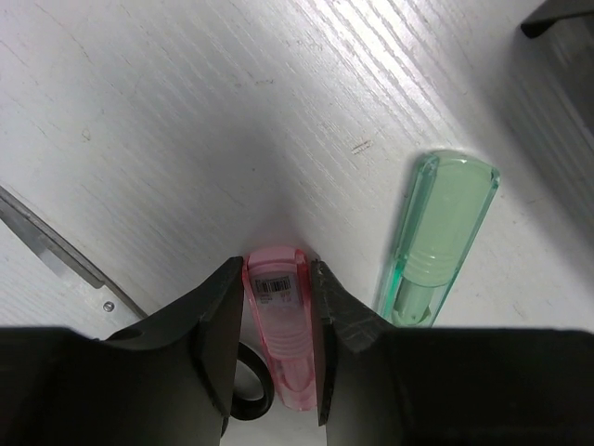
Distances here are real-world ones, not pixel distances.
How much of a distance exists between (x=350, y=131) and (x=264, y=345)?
0.095 meters

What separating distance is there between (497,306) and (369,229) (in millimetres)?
69

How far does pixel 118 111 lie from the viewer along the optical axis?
126mm

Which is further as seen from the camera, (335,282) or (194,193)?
(194,193)

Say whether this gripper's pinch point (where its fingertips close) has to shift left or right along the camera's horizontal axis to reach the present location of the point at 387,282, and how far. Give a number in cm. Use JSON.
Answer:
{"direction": "right", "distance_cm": 4.5}

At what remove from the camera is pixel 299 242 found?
0.479 ft

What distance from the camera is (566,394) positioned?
30 millimetres

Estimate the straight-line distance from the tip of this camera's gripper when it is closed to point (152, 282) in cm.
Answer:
5.4

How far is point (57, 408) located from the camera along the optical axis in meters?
0.037

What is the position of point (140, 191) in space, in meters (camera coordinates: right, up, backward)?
(-0.057, 0.013, -0.138)

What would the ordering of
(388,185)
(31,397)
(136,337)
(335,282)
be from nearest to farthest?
(31,397) < (136,337) < (335,282) < (388,185)

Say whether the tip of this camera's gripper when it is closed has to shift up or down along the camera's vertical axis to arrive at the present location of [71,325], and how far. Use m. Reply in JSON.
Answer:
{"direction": "down", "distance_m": 0.028}

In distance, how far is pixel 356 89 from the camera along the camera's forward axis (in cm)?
12.2

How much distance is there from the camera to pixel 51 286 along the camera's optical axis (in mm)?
157

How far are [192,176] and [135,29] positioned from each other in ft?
0.165

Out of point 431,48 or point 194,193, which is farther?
point 194,193

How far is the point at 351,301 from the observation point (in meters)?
0.097

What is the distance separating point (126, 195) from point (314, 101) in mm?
79

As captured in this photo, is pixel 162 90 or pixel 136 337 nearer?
pixel 136 337

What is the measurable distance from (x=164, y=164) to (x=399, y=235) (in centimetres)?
9.2

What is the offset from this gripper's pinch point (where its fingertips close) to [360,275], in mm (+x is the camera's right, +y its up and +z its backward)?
(35, -4, -2)

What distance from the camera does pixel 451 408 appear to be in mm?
29

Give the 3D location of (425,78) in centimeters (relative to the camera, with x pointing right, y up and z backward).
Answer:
(4.5, 4.9, -12.0)

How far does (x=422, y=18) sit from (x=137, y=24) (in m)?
0.090

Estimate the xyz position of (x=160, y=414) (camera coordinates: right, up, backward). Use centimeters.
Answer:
(-2.2, -3.2, -6.1)

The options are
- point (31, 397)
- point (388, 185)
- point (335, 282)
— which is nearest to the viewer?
point (31, 397)

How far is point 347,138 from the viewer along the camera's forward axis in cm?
12.9
